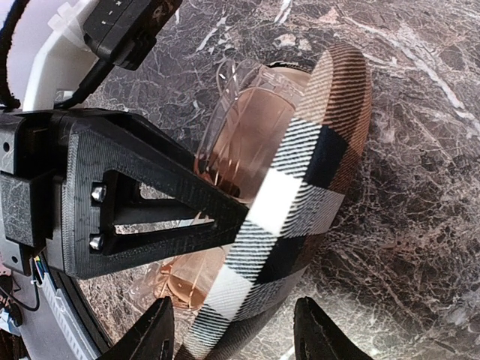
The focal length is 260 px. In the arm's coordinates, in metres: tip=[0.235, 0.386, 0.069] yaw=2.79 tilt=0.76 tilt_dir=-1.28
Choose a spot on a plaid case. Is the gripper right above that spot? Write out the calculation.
Plaid case: pixel (298, 199)
Going straight down, the gripper lands at: (233, 311)
Gap right in the picture ≈ 0.030 m
Gap up in the picture ≈ 0.043 m
Picture right, in the arm's axes = (cos(yaw), sin(yaw)) = (cos(2.79), sin(2.79)) = (-0.939, 0.344)
Picture up, in the arm's axes = (-sin(yaw), cos(yaw)) = (-0.344, -0.939)
Move = gap right · picture right + gap up · picture up = 0.030 · (-0.939, 0.344) + 0.043 · (-0.344, -0.939) = (-0.043, -0.030) m
Target = tip + move = (0.235, 0.386) + (-0.043, -0.030) = (0.192, 0.356) m
Distance to move = √((-0.043)² + (-0.030)²) = 0.052 m
Lined up (within 0.02 m)? 0.052 ≥ 0.02, so no
